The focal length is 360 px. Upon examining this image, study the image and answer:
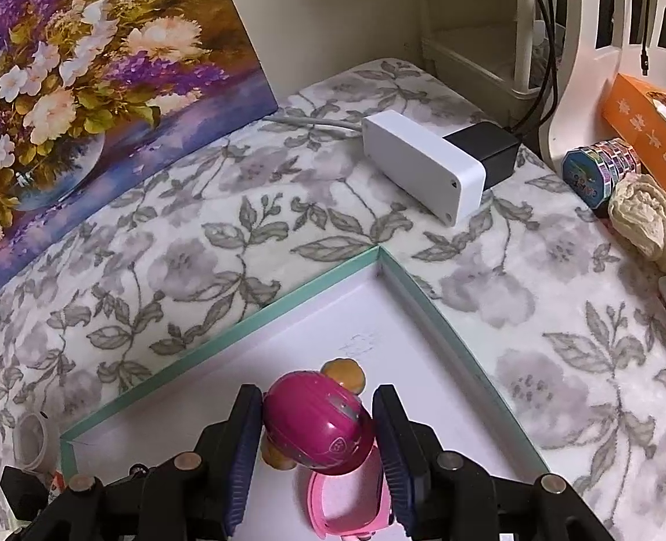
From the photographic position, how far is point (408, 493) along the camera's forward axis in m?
0.067

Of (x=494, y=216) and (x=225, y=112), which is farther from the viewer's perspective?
(x=225, y=112)

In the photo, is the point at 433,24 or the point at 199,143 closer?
the point at 199,143

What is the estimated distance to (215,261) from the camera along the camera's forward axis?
0.291 meters

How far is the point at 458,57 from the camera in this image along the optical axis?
1.309 ft

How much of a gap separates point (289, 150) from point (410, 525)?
34.4 cm

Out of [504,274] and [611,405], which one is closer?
[611,405]

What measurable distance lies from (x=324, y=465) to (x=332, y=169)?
10.49 inches

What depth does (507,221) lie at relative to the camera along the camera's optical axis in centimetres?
25.7

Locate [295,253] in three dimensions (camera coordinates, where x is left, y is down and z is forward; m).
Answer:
(0.029, -0.013, 0.278)

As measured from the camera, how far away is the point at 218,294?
10.72 inches

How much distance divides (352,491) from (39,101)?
478mm

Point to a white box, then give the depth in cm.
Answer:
[423,175], 25.8 cm

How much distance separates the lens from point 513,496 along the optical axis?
0.064 meters

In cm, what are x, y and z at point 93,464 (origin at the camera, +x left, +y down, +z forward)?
(19.3, 15.2, 20.7)

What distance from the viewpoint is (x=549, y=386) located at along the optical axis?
0.611 ft

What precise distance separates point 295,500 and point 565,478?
167mm

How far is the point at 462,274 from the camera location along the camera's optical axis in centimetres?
24.1
